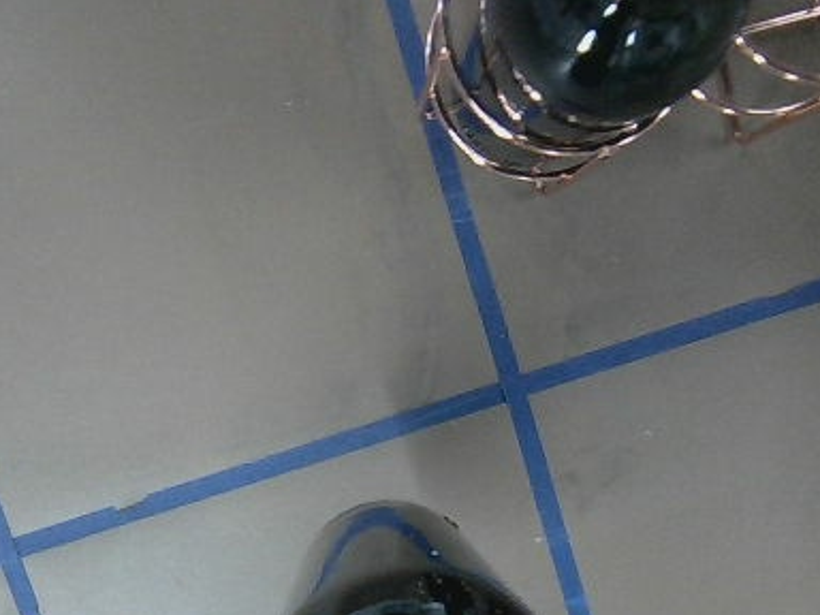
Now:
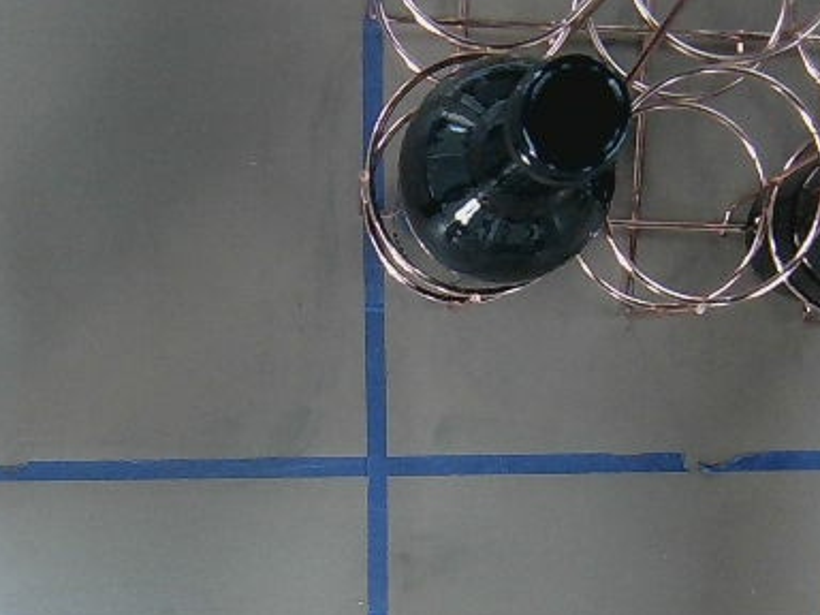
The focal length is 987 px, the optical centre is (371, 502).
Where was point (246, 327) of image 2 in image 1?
[333, 282]
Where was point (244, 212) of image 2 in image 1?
[295, 159]
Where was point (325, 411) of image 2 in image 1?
[442, 345]
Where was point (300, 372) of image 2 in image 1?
[403, 313]
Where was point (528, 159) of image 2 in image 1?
out of view
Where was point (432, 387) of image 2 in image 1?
[549, 285]
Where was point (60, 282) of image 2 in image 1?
[125, 296]
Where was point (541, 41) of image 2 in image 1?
out of view
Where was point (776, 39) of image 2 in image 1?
out of view
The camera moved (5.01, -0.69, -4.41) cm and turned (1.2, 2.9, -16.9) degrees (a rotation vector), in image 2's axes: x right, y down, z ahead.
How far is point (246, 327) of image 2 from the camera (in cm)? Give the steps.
Same point in image 1: (333, 282)
Lens distortion: small
With the camera's turn undone = (333, 282) rotated by (-1.2, -2.9, 16.9) degrees = (346, 294)
Parallax in x = 346 - 246 = 100 px
Pixels from centre = 346 - 371 = -25 px
Depth = (focal length * move right - pixels from centre * move ahead) / parallax = (987 * 5.01 - (-25) * (-4.41)) / 100 = (4944.87 - 110.25) / 100 = 4834.62 / 100 = 48.3 cm
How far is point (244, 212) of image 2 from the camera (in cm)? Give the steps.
Same point in image 1: (295, 159)
Lens distortion: small
With the camera's turn undone = (295, 159) rotated by (-1.2, -2.9, 16.9) degrees = (346, 166)
Parallax in x = 346 - 244 = 102 px
Pixels from centre = 346 - 371 = -25 px
Depth = (focal length * move right - pixels from centre * move ahead) / parallax = (987 * 5.01 - (-25) * (-4.41)) / 102 = (4944.87 - 110.25) / 102 = 4834.62 / 102 = 47.4 cm
